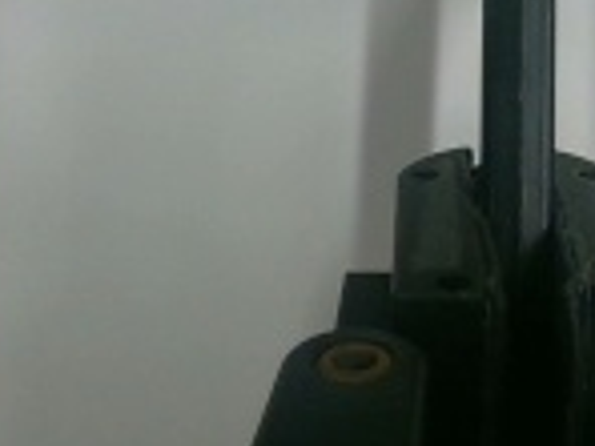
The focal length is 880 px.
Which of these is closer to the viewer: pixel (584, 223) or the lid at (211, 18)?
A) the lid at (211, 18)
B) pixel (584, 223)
B
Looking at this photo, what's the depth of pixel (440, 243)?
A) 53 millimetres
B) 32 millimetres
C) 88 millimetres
C
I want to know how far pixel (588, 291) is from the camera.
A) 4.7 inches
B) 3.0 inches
B
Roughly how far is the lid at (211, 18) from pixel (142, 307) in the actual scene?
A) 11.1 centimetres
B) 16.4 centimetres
A
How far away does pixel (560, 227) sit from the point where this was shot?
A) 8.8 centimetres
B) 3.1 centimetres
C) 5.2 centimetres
A
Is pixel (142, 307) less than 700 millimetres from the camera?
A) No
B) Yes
B
